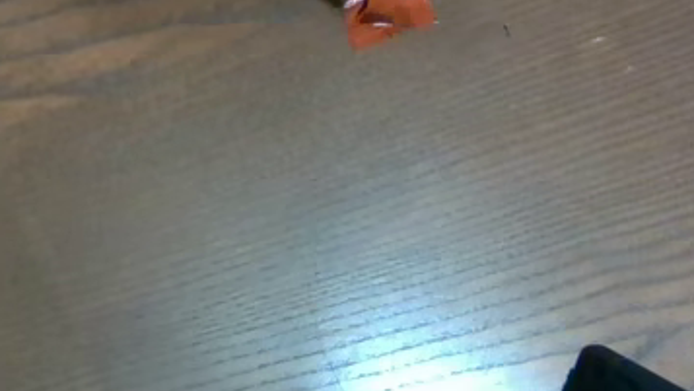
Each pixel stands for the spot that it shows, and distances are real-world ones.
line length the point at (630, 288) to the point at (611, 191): 4.3 centimeters.
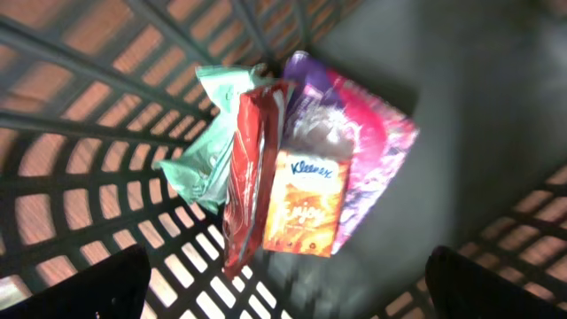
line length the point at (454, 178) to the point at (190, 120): 24.4 centimeters.
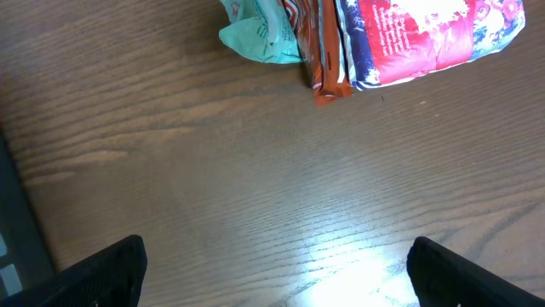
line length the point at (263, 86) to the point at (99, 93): 16.6 centimeters.
